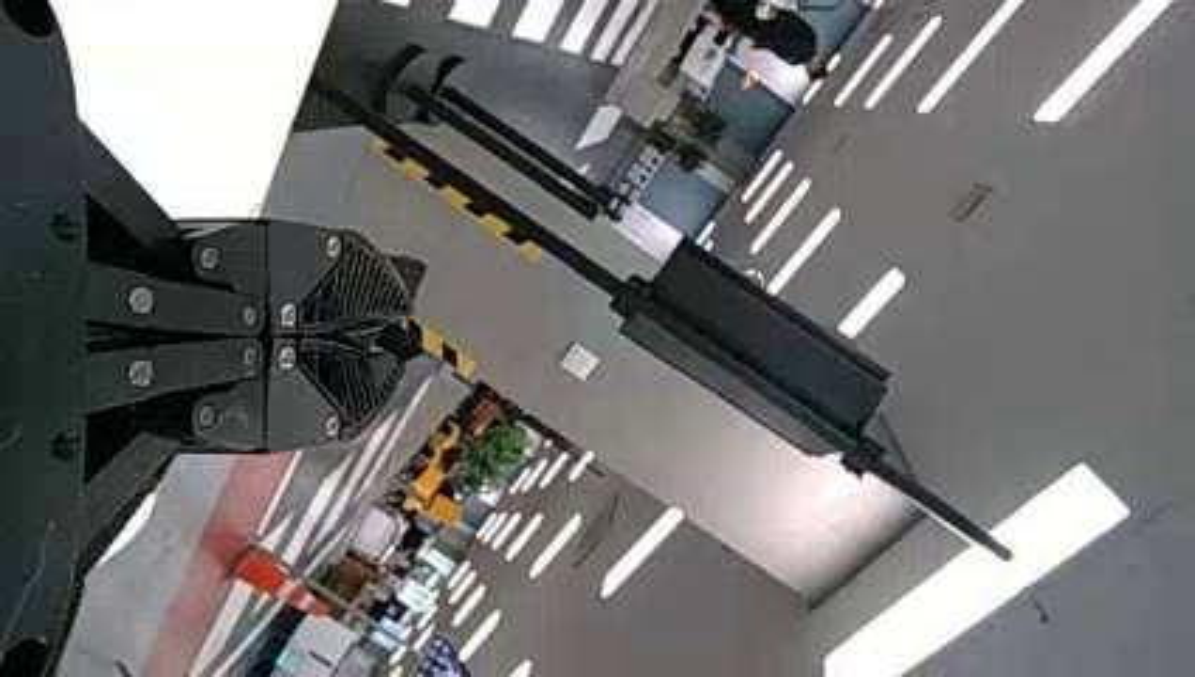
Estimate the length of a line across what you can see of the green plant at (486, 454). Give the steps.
Real size ≈ 99.2 cm
Edges: (465, 473), (518, 426)
Size in pixels = sqrt((518 - 465)^2 + (473 - 426)^2) = 71 px
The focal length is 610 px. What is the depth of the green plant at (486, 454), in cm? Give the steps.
Depth = focal length * real size / size in pixels = 610 * 99.2 / 71 = 852.3 cm
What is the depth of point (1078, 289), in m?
2.53
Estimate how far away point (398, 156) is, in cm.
236.0
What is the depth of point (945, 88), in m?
5.66
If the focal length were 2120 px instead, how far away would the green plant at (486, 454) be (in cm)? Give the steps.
Depth = focal length * real size / size in pixels = 2120 * 99.2 / 71 = 2962.0 cm
